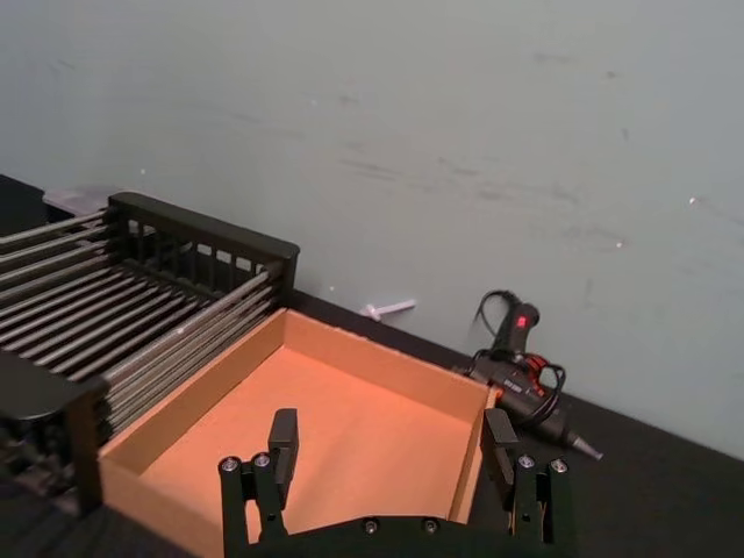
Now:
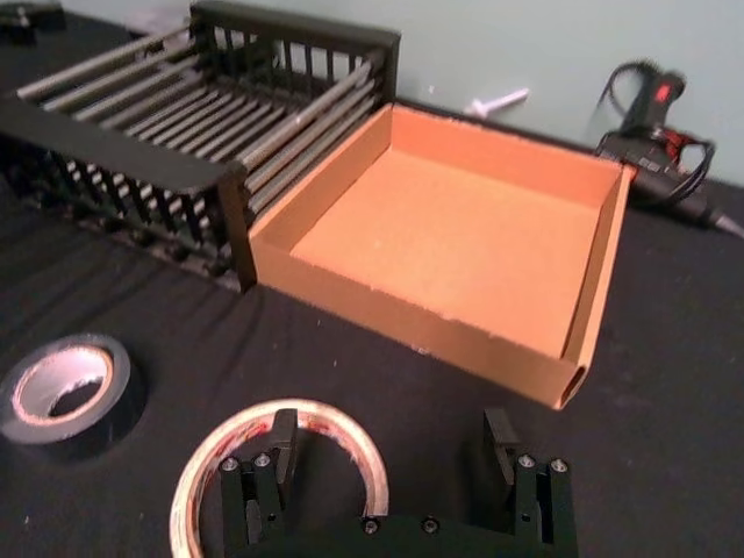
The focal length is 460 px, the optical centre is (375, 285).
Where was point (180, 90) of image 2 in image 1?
[79, 270]
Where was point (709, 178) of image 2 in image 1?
[569, 394]
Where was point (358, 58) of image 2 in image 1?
[259, 265]
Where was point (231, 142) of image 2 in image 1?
[120, 329]
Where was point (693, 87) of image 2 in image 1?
[547, 317]
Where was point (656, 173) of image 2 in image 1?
[519, 394]
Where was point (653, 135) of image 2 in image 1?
[516, 359]
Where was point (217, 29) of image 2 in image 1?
[132, 221]
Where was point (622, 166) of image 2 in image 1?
[489, 387]
